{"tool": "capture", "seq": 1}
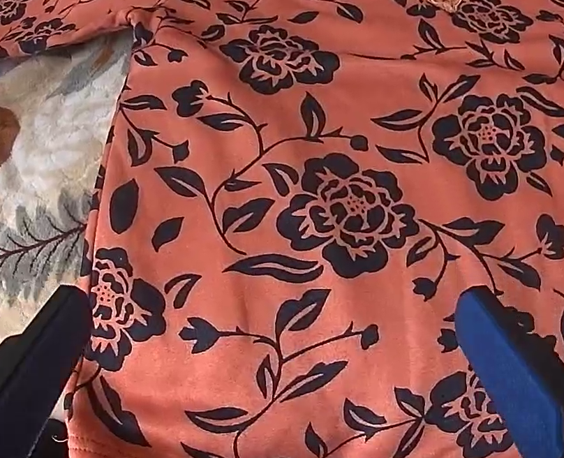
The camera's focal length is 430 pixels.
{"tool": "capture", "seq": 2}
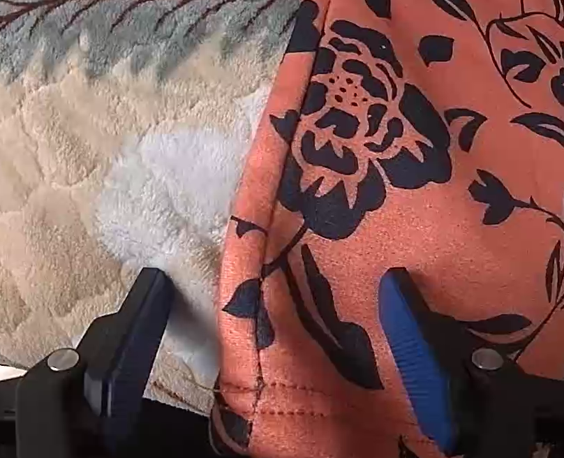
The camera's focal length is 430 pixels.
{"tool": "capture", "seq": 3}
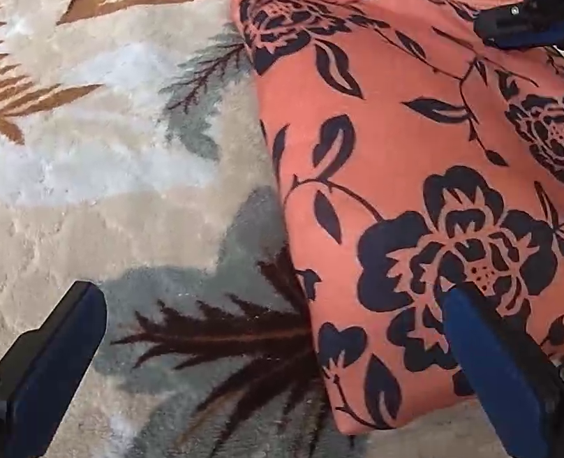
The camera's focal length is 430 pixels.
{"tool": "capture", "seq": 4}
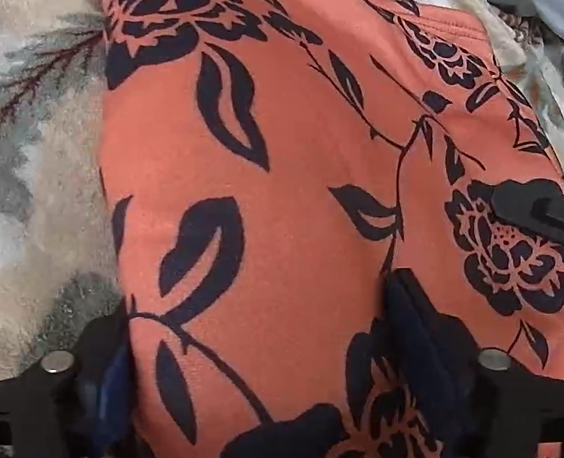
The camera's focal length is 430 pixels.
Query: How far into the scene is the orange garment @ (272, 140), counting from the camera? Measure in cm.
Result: 10.9cm
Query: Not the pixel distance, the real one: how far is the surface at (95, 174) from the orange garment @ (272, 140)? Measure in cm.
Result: 6.8cm
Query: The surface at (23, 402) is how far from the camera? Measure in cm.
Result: 6.5cm
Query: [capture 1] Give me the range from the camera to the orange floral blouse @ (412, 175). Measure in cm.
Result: 23.5cm
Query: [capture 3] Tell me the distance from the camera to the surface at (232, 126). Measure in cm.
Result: 21.5cm
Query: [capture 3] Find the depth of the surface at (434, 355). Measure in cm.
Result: 12.7cm
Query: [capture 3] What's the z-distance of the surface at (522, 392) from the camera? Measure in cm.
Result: 7.1cm
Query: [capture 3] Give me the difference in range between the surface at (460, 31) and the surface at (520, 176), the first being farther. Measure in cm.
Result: 6.1cm
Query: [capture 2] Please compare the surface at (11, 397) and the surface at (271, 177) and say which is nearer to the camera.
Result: The surface at (11, 397)
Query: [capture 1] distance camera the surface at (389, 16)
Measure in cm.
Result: 29.0cm
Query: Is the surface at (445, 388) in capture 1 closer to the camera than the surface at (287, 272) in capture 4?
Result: No
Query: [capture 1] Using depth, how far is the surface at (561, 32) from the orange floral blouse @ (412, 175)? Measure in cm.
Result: 20.1cm
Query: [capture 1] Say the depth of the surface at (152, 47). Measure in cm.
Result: 27.1cm
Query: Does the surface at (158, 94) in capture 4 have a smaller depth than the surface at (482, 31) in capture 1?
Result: Yes
